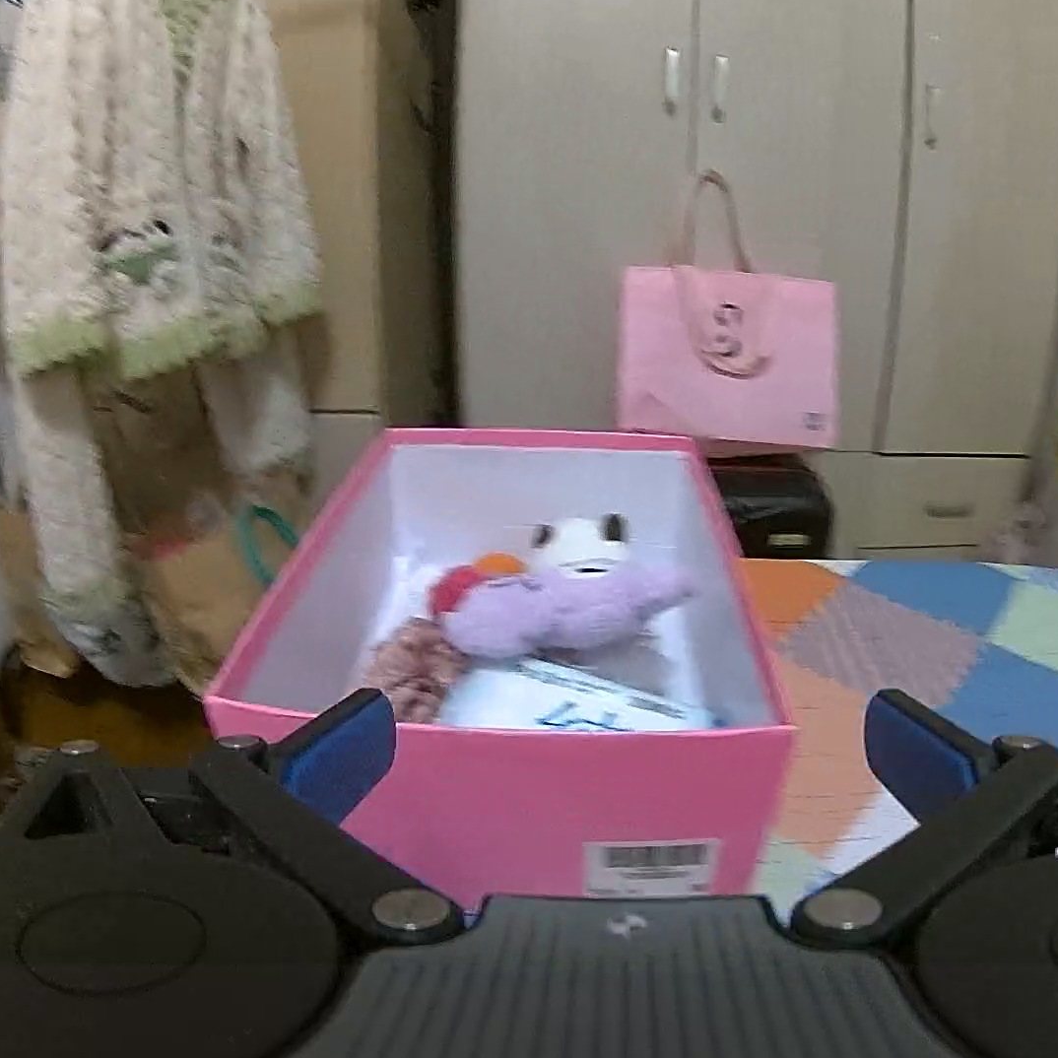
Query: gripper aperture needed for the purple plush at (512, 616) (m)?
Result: About 0.035 m.
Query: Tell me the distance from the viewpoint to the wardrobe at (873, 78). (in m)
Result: About 0.944 m.
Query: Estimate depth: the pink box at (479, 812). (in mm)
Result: About 235 mm.
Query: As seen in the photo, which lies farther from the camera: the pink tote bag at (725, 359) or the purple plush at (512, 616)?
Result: The pink tote bag.
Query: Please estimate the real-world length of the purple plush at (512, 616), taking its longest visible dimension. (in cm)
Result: About 11.2 cm.
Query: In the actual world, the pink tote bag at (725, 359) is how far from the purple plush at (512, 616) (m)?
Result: About 0.771 m.
